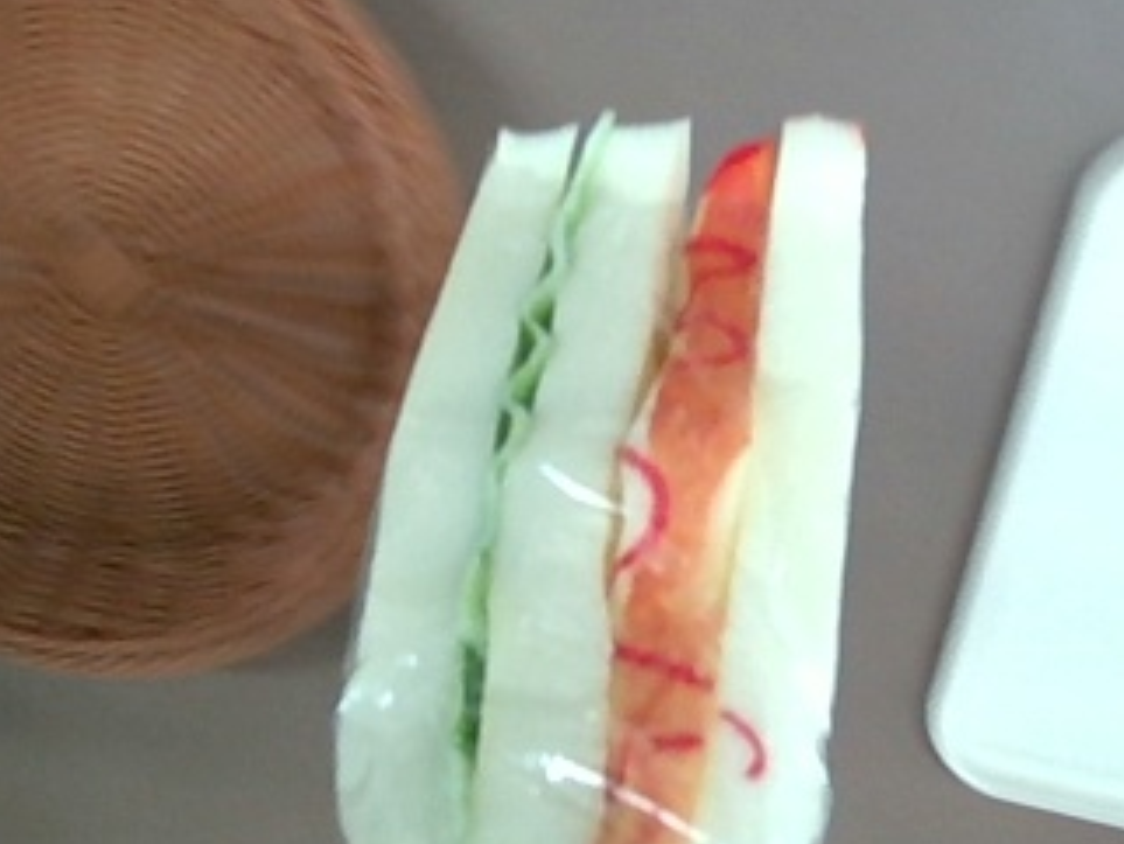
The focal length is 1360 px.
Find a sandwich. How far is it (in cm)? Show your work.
Position in the image: (590, 684)
Edge pixels: (349, 674), (827, 712)
Size in the image = √((827 - 349)² + (712 - 674)²) = 480 px
True size ≈ 4.4 cm
Distance = focal length · true size / size in the image = 1360 · 4.4 / 480 = 12.5 cm
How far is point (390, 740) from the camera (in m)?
0.123
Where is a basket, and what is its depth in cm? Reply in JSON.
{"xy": [61, 204], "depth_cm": 51.7}
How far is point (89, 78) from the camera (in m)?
0.503
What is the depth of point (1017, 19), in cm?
48.8
